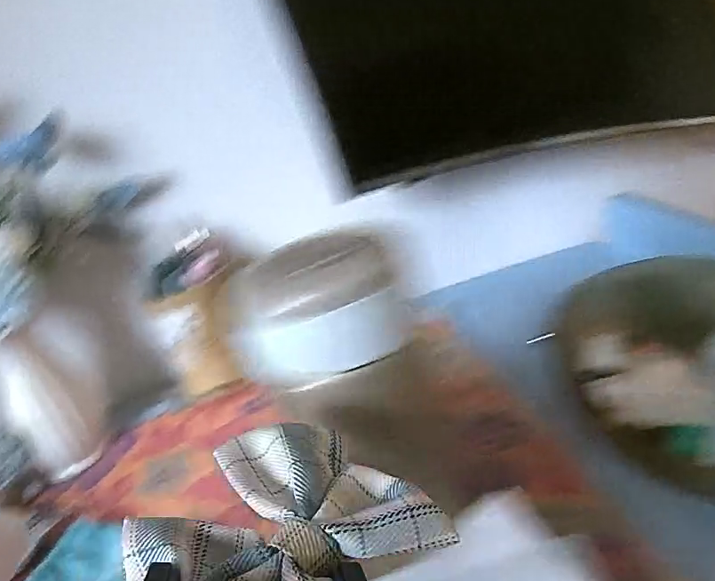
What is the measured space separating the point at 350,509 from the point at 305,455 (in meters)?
0.019

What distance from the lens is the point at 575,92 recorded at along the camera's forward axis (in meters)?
0.508

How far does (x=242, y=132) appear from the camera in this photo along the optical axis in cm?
53.5

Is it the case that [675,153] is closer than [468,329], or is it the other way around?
[468,329]

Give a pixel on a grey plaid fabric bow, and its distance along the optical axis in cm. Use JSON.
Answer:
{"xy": [288, 565], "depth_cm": 11.2}

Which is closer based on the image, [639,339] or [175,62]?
[639,339]

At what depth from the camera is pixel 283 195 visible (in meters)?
0.566

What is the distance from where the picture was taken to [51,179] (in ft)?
1.620

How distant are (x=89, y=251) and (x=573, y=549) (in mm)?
513

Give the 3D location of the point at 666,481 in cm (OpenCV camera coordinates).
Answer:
(19.7, 10.0, 28.7)

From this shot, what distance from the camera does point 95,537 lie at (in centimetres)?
35.7

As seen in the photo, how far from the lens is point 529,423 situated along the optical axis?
1.227 ft

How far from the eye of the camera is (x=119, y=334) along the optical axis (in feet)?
1.828

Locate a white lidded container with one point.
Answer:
(323, 316)

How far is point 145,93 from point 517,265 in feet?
1.499

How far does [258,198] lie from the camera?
55.9cm

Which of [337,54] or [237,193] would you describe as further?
[237,193]

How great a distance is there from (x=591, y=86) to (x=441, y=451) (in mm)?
408

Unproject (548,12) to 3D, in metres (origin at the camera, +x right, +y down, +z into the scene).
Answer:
(0.198, -0.285, 0.474)
